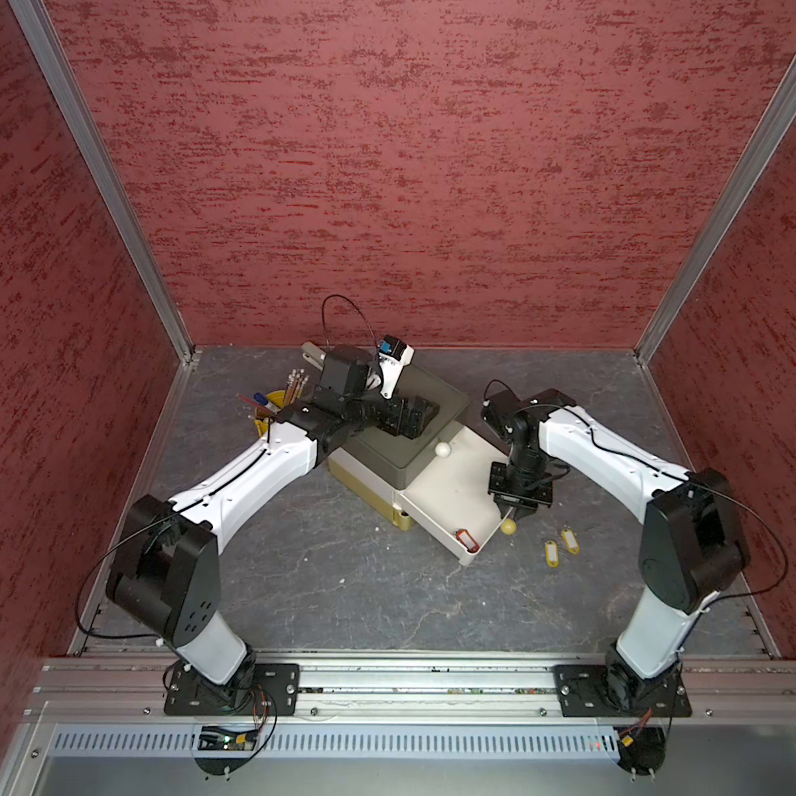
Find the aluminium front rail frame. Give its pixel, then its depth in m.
(750, 694), 0.775 m
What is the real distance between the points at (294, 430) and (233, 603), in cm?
43.5
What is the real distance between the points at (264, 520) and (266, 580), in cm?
11.9
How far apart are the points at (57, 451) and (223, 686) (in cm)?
47.9
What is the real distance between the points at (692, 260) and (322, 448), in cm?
92.1
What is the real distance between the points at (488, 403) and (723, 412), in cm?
56.1
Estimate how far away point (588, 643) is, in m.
0.804
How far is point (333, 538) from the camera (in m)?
0.918
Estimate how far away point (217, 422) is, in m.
1.097
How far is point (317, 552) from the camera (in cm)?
89.9
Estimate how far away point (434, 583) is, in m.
0.866
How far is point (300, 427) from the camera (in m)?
0.604
